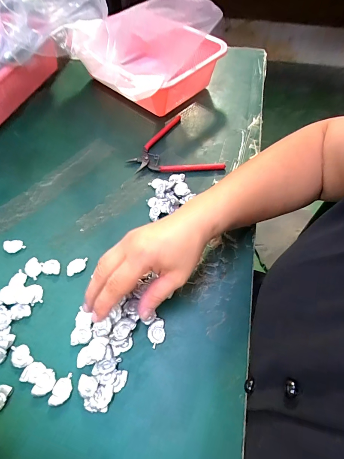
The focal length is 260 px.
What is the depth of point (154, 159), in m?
0.417
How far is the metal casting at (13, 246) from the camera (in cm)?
34.7
